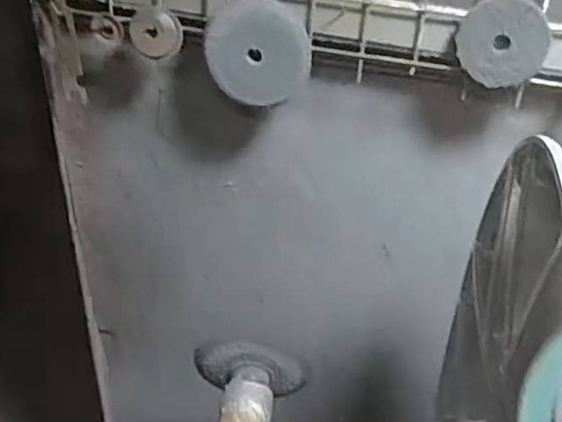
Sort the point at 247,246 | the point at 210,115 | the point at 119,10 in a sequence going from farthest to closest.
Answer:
1. the point at 247,246
2. the point at 210,115
3. the point at 119,10

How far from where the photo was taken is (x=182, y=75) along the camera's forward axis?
711 mm

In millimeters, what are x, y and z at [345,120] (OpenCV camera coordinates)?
(74, -103, 713)

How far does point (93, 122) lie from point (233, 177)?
176mm

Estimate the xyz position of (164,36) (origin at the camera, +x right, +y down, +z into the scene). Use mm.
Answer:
(-116, -173, 634)

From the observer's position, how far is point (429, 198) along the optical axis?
732 millimetres

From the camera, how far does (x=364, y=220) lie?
776 millimetres

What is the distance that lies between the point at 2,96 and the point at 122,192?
1574 millimetres

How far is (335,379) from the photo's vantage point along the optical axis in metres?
0.84

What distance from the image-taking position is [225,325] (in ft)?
2.83

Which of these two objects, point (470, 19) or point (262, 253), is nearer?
point (470, 19)

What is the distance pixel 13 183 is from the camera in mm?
2196

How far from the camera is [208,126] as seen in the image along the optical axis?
741 mm

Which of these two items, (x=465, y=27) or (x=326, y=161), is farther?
(x=326, y=161)

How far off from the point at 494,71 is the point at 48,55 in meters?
0.48

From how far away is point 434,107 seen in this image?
670 mm

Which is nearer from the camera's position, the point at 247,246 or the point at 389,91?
the point at 389,91

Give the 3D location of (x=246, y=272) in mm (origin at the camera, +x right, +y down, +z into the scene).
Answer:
(-45, 80, 829)

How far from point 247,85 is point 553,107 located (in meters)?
0.32

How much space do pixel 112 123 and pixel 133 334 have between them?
13.29 inches

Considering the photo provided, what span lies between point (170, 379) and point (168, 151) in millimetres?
373

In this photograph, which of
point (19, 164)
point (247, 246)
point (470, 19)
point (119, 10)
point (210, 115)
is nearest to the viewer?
point (470, 19)

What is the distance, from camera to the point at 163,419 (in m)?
0.99
